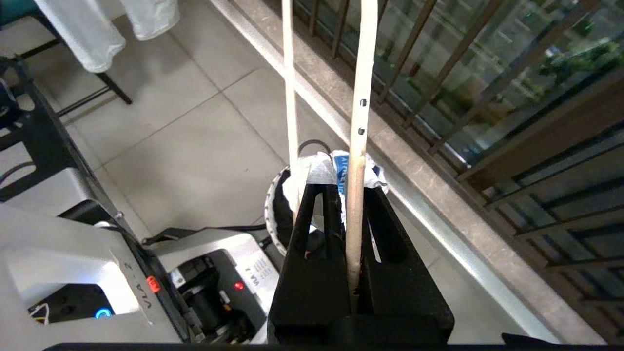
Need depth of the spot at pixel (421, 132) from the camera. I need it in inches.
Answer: 43.6
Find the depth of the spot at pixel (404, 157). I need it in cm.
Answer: 114.0
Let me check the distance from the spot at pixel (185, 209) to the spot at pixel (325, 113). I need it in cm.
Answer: 71.5
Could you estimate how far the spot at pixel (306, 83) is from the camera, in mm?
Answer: 1360
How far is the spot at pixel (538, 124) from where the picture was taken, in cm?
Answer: 71.7
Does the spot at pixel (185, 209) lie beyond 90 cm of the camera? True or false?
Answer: true
